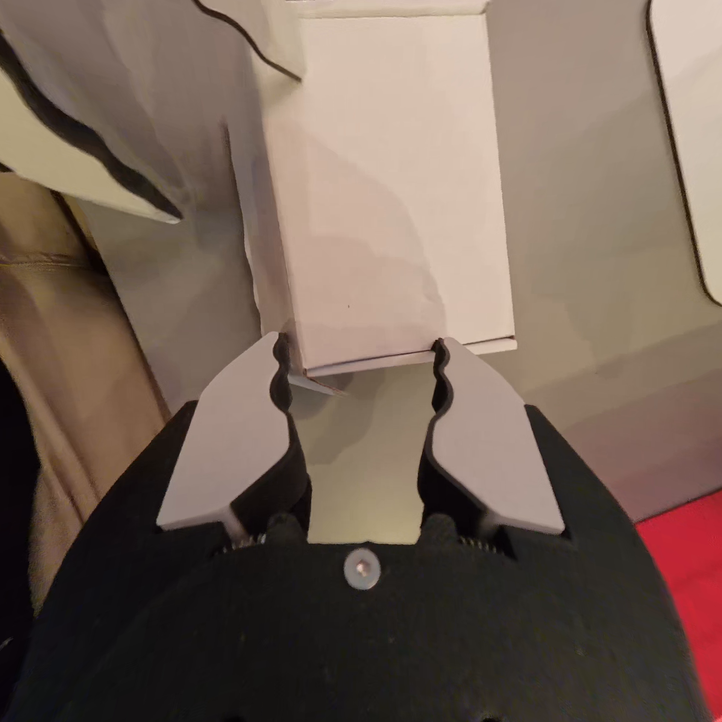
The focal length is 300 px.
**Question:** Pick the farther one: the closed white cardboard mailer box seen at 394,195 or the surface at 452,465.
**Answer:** The closed white cardboard mailer box seen at 394,195

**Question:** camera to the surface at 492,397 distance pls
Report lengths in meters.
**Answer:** 0.091 m

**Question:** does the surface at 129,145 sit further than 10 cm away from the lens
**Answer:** Yes

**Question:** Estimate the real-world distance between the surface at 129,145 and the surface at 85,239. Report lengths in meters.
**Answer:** 0.094 m

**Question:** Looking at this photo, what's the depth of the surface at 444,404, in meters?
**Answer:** 0.097 m

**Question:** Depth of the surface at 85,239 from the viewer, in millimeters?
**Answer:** 222 mm

